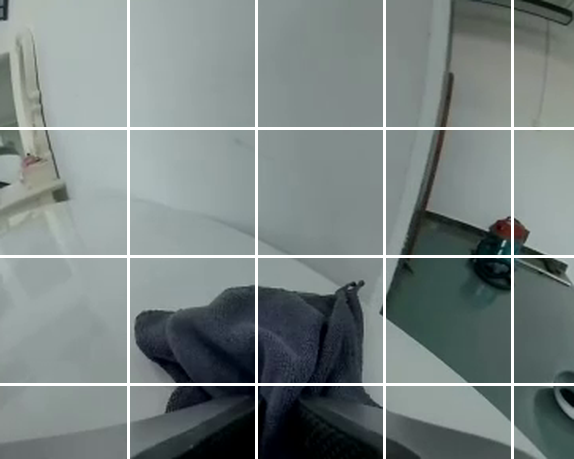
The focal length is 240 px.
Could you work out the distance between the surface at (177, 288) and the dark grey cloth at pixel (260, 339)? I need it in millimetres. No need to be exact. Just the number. 124
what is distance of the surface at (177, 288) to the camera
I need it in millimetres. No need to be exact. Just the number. 196
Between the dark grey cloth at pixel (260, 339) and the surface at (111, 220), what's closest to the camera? dark grey cloth at pixel (260, 339)
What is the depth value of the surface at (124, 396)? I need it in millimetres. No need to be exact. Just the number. 102
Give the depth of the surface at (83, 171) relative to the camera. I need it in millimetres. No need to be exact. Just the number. 621
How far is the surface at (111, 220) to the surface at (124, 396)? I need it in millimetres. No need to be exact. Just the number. 330
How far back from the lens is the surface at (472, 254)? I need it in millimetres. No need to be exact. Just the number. 1945
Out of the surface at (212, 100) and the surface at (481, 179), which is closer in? surface at (212, 100)
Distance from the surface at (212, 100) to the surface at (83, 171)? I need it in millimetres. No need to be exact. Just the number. 649
